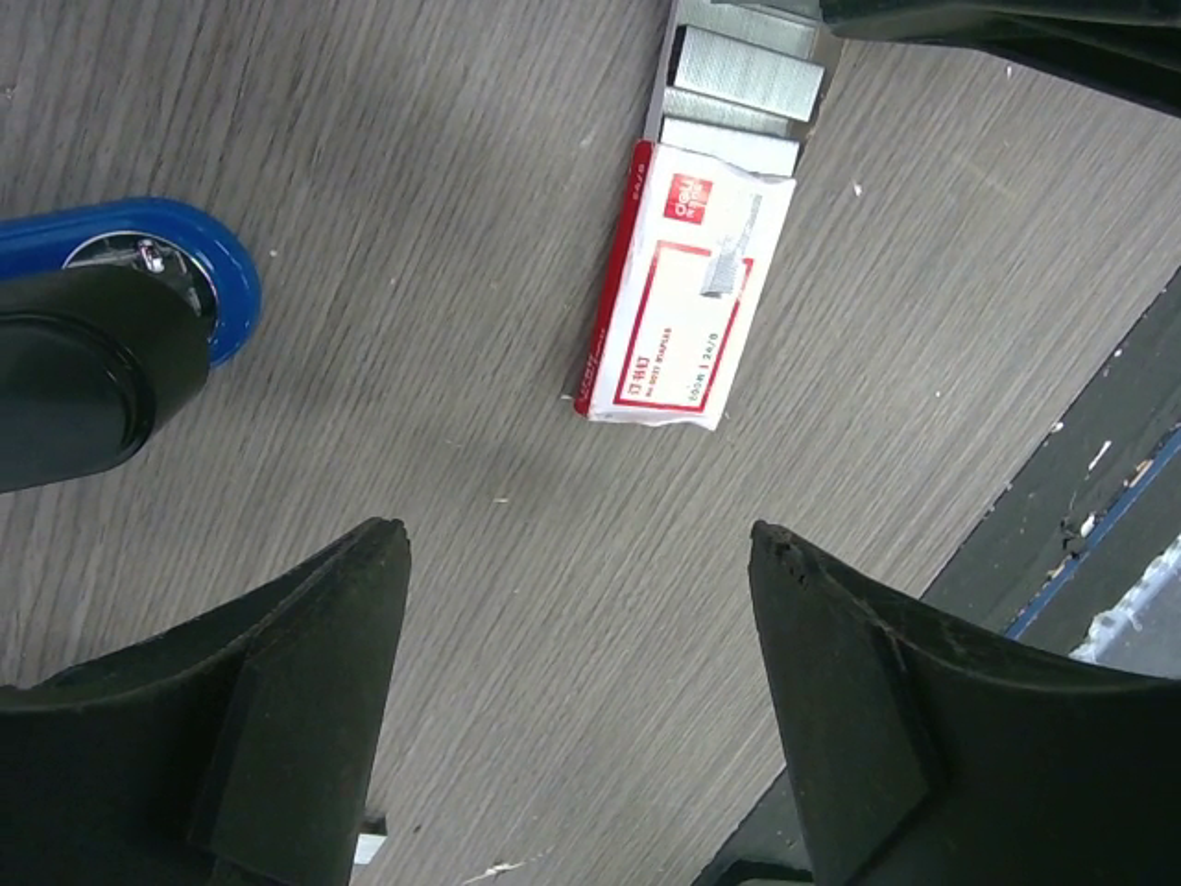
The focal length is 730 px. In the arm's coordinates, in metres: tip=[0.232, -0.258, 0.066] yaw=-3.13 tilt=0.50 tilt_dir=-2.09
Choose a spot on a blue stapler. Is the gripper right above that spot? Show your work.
Blue stapler: pixel (137, 298)
Spot straight below the gripper: (523, 432)
Offset right in the image ~ -0.069 m
Offset up in the image ~ 0.053 m
Image right, in the arm's axes = (cos(yaw), sin(yaw)) = (cos(-3.13), sin(-3.13)) = (-1.000, -0.012)
Image up, in the arm's axes = (-sin(yaw), cos(yaw)) = (0.012, -1.000)
Move = offset right * image right + offset up * image up = -0.069 * (-1.000, -0.012) + 0.053 * (0.012, -1.000) = (0.070, -0.052) m
New position = tip + move = (0.232, -0.258) + (0.070, -0.052) = (0.302, -0.310) m
Length of the move = sqrt(0.070**2 + (-0.052)**2) = 0.087 m
Lined up (within 0.02 m)? 0.087 >= 0.02, so no
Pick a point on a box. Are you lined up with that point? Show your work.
Box: pixel (685, 287)
Spot straight below the gripper: (523, 432)
Offset right in the image ~ 0.038 m
Offset up in the image ~ 0.040 m
Image right, in the arm's axes = (cos(yaw), sin(yaw)) = (cos(-3.13), sin(-3.13)) = (-1.000, -0.012)
Image up, in the arm's axes = (-sin(yaw), cos(yaw)) = (0.012, -1.000)
Move = offset right * image right + offset up * image up = 0.038 * (-1.000, -0.012) + 0.040 * (0.012, -1.000) = (-0.038, -0.040) m
New position = tip + move = (0.232, -0.258) + (-0.038, -0.040) = (0.194, -0.298) m
Length of the move = sqrt((-0.038)**2 + (-0.040)**2) = 0.055 m
Lined up (within 0.02 m)? 0.055 >= 0.02, so no
